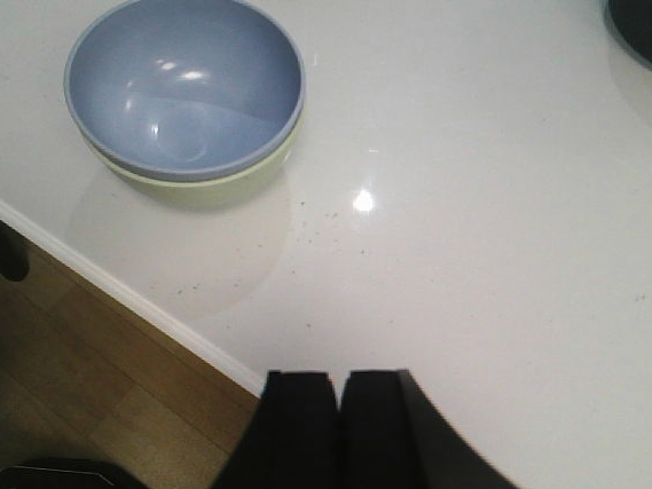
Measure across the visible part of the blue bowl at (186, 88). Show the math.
Physical span ≈ 13.0 cm
Edge pixels: (65, 91), (303, 91)
Span in the image = 303 − 65 = 238 px
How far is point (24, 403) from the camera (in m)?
1.059
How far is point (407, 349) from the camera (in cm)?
32.8
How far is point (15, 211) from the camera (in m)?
0.357
